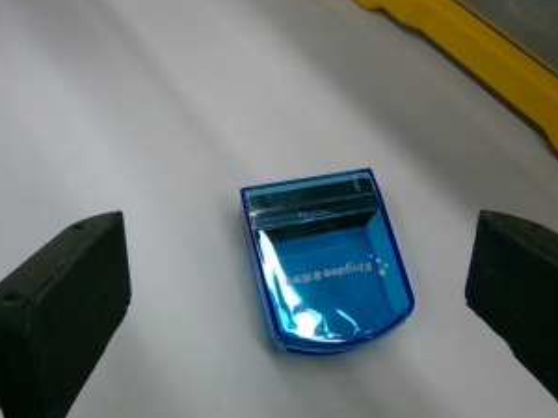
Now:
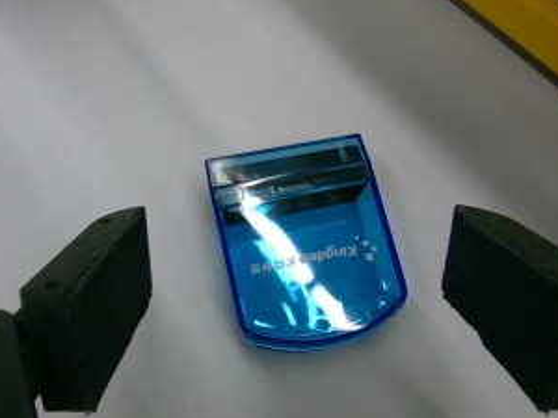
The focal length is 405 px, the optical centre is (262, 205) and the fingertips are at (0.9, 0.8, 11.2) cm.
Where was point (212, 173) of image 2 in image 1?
[247, 200]
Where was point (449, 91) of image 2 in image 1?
[442, 133]
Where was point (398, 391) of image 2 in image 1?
[406, 390]
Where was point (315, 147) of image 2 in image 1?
[333, 179]
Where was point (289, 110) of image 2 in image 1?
[306, 146]
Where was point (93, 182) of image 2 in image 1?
[135, 207]
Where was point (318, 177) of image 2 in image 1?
[336, 204]
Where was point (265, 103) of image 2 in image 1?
[286, 140]
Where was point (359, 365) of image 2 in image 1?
[372, 367]
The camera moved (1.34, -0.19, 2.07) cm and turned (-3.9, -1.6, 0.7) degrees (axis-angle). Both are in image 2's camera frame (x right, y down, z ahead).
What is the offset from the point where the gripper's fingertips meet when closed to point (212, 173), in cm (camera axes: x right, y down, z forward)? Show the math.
In image 1: (247, 200)
Lens distortion: small
With the camera's turn undone = (247, 200) rotated by (3.9, 1.6, -0.7) degrees = (258, 172)
Shift in x = 258 − 212 = 46 px
Pixels from centre = 258 − 262 = -4 px
Depth = (focal length × move right − pixels from centre × move ahead) ÷ shift = (405 × 1.34 − (-4) × 2.07) ÷ 46 = (542.7 − (-8.28)) ÷ 46 = 550.98 ÷ 46 = 12.0 cm
Right of the camera = (x − centre x) × depth ÷ focal length = (212 − 262) × 12.0 ÷ 405 = -1.5 cm
Down from the camera = (y − centre y) × depth ÷ focal length = (173 − 205) × 12.0 ÷ 405 = -0.9 cm
From the fingertips = (right, down, depth) − fingertips = (-1.5, -0.9, 12.0) − (0.9, 0.8, 11.2) = (-2.4, -1.7, 0.8) cm
Between the fingers? maybe
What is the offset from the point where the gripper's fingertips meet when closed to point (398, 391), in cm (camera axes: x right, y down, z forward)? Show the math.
In image 1: (406, 390)
Lens distortion: small
With the camera's turn undone = (406, 390) rotated by (3.9, 1.6, -0.7) degrees = (417, 358)
Shift in y = 358 − 391 = -33 px
Pixels from centre = 358 − 205 = 153 px
Depth = (focal length × move down − pixels from centre × move ahead) ÷ shift = (405 × (-0.19) − 153 × 2.07) ÷ (-33) = (-76.95 − 316.71) ÷ (-33) = -393.66 ÷ (-33) = 11.9 cm
Right of the camera = (x − centre x) × depth ÷ focal length = (398 − 262) × 11.9 ÷ 405 = 4.0 cm
Down from the camera = (y − centre y) × depth ÷ focal length = (391 − 205) × 11.9 ÷ 405 = 5.5 cm
From the fingertips = (right, down, depth) − fingertips = (4.0, 5.5, 11.9) − (0.9, 0.8, 11.2) = (3.1, 4.7, 0.7) cm
Between the fingers? no
